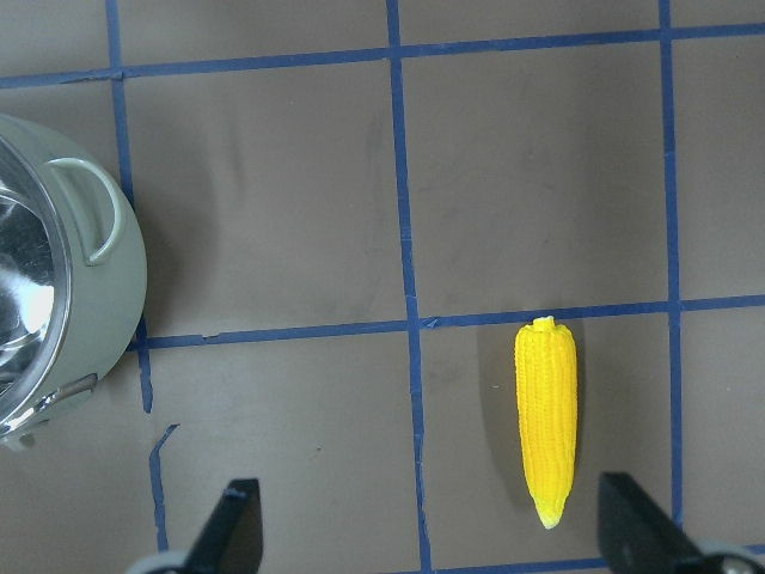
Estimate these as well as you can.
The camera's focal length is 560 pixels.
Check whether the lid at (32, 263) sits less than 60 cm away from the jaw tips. yes
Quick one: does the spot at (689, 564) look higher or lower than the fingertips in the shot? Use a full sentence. The spot at (689, 564) is lower in the shot.
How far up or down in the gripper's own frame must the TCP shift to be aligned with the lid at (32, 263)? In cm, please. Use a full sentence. Move the gripper 4.7 cm up.
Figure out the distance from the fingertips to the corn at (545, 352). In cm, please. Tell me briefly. Distance from the fingertips to the corn: 32.0 cm.
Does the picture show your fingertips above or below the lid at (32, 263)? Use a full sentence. In the picture, the fingertips are below the lid at (32, 263).
